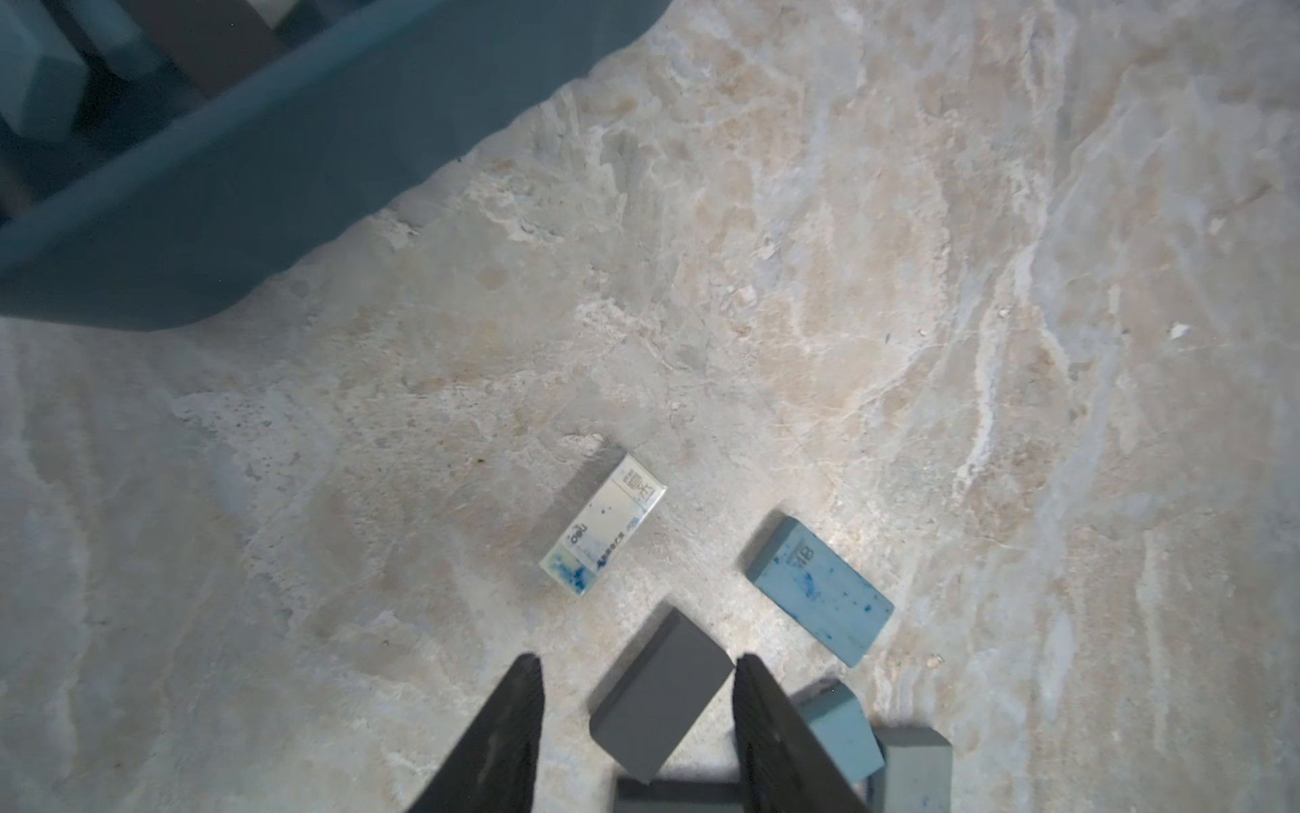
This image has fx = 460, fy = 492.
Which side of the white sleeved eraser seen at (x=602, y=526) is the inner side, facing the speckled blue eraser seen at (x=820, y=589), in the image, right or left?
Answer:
right
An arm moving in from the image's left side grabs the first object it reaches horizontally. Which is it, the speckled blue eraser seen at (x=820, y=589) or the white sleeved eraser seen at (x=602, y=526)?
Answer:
the white sleeved eraser
